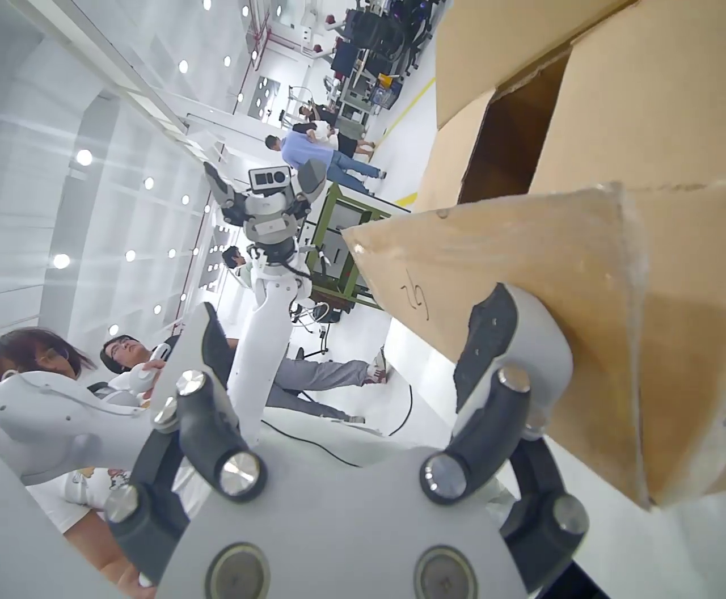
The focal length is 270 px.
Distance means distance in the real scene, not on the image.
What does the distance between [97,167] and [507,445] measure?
5374mm

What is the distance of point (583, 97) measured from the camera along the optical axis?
0.472 feet

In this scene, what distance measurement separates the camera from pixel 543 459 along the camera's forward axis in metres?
0.07

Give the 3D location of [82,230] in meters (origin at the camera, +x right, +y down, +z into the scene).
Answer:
(-3.806, -0.842, 3.589)

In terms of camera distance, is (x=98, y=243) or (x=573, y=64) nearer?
(x=573, y=64)

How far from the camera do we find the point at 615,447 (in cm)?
7.7

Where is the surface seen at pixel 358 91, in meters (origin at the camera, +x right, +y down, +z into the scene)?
(0.080, -3.280, 4.334)

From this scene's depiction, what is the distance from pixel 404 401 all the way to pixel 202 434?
1743 mm

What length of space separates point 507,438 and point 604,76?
0.20 meters

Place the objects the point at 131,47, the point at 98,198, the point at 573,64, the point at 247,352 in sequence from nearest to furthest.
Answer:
1. the point at 573,64
2. the point at 247,352
3. the point at 131,47
4. the point at 98,198

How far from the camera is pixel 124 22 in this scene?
9.657 ft

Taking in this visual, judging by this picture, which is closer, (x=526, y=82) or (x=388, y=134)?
(x=526, y=82)

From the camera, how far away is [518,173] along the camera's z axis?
0.32 meters

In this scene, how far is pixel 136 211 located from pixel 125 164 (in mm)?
759

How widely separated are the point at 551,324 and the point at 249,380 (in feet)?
1.54

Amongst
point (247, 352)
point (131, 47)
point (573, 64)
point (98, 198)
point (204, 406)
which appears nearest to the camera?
point (204, 406)

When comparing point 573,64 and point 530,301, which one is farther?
point 573,64

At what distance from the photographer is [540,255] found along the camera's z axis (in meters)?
0.08

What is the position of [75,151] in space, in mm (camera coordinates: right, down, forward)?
(-3629, -1809, 3250)

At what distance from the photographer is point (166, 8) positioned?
3409 mm

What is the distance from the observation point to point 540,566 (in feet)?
0.16

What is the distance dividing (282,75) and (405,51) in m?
3.21

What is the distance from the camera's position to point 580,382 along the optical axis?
0.278 ft
